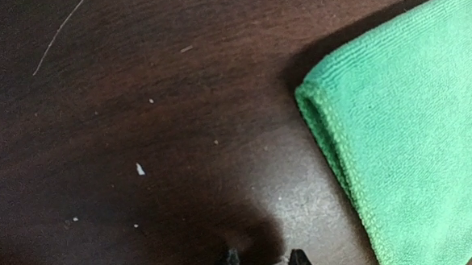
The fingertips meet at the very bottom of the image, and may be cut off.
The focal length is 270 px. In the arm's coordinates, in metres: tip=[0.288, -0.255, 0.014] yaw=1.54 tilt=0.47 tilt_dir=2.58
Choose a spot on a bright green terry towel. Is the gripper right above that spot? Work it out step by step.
Bright green terry towel: pixel (406, 109)
Where the gripper would land: (258, 254)
Offset right in the picture ≈ 0.063 m
Offset up in the picture ≈ 0.058 m
Picture right, in the arm's axes = (cos(yaw), sin(yaw)) = (cos(1.54), sin(1.54)) = (0.031, 1.000)
Picture up, in the arm's axes = (-sin(yaw), cos(yaw)) = (-1.000, 0.031)
Move = offset right * picture right + offset up * picture up = 0.063 * (0.031, 1.000) + 0.058 * (-1.000, 0.031) = (-0.056, 0.065) m
Target = tip + move = (0.288, -0.255) + (-0.056, 0.065) = (0.232, -0.190) m
Length of the move = sqrt((-0.056)^2 + 0.065^2) = 0.086 m
Lined up (within 0.02 m)? 0.086 >= 0.02, so no
